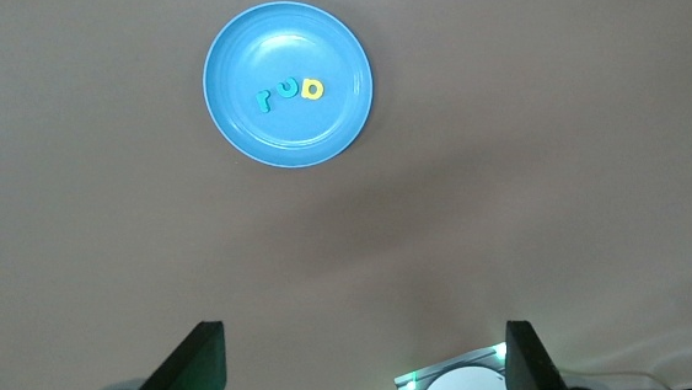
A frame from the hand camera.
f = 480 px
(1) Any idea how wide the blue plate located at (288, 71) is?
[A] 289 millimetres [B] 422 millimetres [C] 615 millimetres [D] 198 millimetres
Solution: D
